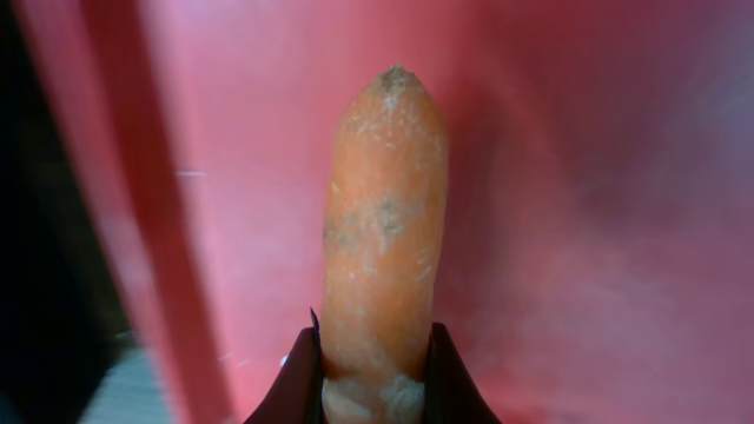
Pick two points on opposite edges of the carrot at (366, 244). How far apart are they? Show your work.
Physical size ≈ 2.2 cm
Edges: (324, 241), (439, 251)
Apparent size = √((439 − 324)² + (251 − 241)²) = 115 px
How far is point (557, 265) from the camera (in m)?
0.12
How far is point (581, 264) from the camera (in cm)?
12.1
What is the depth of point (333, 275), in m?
0.07
